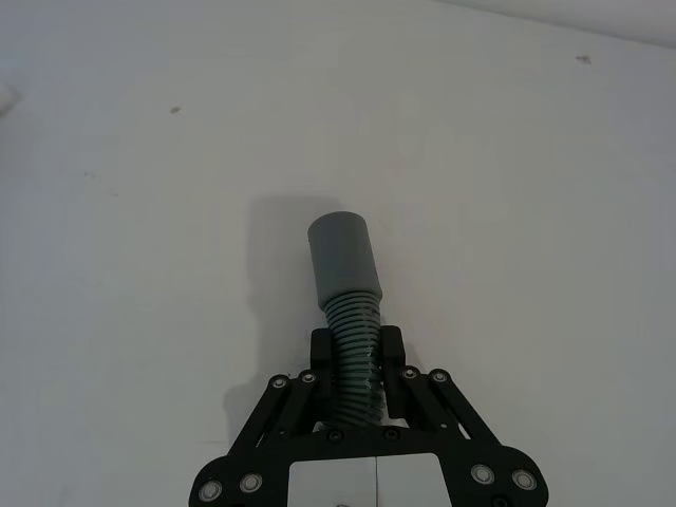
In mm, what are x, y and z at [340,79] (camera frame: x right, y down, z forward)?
(0, -114, 270)

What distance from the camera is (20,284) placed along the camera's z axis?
0.691 feet

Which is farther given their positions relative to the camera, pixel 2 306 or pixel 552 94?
pixel 552 94

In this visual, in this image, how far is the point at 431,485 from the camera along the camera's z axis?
9.8cm

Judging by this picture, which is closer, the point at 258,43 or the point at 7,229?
the point at 7,229

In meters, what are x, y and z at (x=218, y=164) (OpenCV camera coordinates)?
(-0.071, -0.052, 0.242)

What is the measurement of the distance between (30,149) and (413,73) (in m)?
0.240

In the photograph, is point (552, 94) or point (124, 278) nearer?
point (124, 278)

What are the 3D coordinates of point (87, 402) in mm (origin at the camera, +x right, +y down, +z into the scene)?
(-118, 70, 191)

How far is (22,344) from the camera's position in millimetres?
200

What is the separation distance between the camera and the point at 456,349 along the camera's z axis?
0.681 feet

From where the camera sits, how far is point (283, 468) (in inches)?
4.14

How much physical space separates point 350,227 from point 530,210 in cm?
12.3

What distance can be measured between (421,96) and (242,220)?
0.141m

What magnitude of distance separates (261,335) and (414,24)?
239mm

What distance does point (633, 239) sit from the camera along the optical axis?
0.237 metres

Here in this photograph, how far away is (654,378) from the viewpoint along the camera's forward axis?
20.6cm

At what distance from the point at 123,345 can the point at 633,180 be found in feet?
0.999

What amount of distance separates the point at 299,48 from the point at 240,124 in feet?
0.239

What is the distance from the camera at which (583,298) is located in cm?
22.2

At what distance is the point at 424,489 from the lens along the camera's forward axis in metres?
0.097
